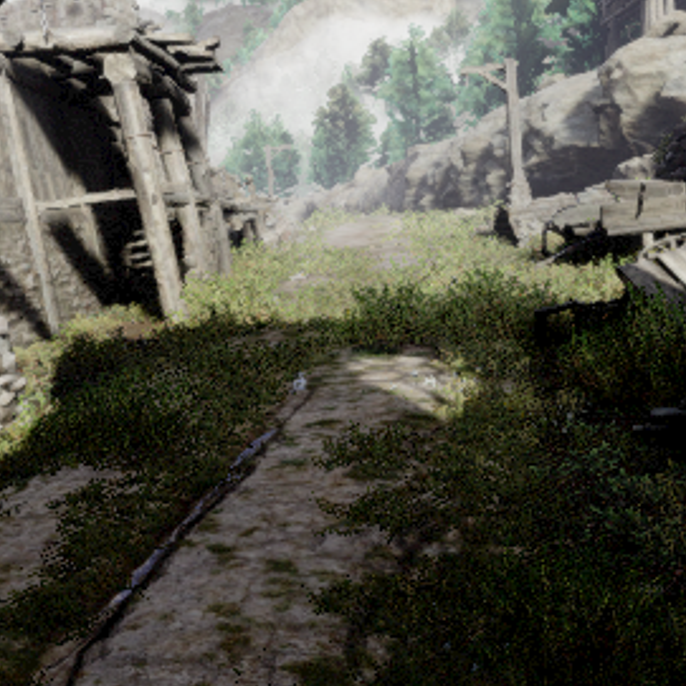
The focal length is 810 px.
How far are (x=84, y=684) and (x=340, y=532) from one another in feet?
5.69

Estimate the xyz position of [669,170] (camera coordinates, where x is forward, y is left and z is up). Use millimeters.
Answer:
(21101, -7683, 4210)

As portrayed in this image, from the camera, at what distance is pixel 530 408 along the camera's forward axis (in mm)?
6880

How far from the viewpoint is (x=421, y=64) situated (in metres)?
63.9

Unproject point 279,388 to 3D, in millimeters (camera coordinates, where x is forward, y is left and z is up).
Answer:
(8400, 696, -463)

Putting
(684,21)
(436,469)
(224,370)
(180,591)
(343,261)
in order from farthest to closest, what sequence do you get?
1. (684,21)
2. (343,261)
3. (224,370)
4. (436,469)
5. (180,591)

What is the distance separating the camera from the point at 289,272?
1733 cm

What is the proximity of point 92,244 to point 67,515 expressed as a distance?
1085cm

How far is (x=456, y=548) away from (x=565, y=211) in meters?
11.6

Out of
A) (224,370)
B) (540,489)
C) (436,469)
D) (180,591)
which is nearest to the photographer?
(180,591)

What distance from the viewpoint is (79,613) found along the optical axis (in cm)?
412

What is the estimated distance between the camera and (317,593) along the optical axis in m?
4.24

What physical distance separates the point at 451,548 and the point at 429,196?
128 feet

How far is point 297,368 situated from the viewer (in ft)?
30.1

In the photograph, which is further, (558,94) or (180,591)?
(558,94)

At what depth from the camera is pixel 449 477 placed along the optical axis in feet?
18.6

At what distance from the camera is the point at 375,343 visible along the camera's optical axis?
9.97m

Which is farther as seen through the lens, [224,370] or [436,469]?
[224,370]

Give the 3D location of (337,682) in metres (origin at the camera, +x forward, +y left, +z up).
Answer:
(3.49, 0.05, -1.42)

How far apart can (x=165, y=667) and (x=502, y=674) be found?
1474 millimetres

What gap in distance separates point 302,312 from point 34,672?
8823mm

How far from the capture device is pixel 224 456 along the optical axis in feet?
21.4

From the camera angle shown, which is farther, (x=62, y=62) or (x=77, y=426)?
(x=62, y=62)
